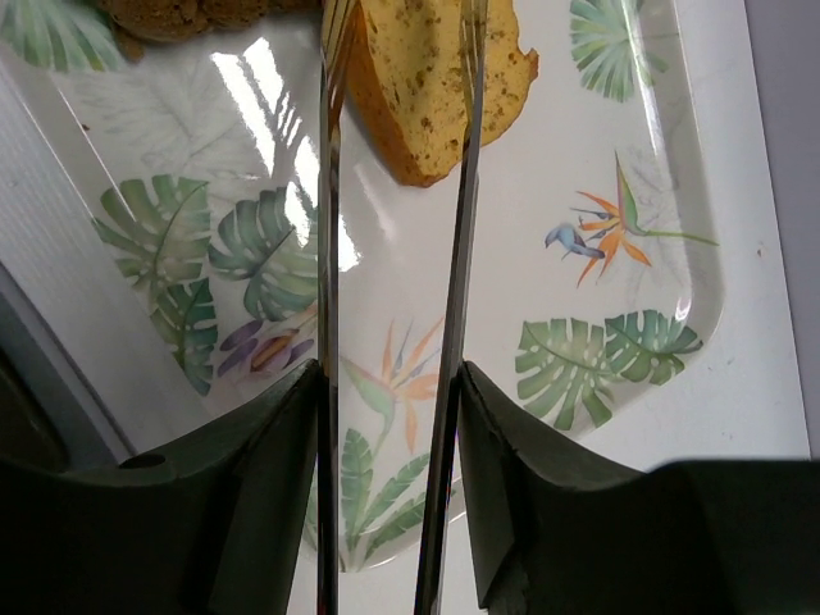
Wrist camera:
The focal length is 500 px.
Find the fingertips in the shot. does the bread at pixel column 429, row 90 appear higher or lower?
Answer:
The bread at pixel column 429, row 90 is higher in the shot.
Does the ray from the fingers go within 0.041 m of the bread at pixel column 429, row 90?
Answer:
Yes.
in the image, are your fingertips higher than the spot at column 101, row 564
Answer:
Yes.
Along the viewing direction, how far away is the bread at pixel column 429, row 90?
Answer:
Looks like 0.210 m.
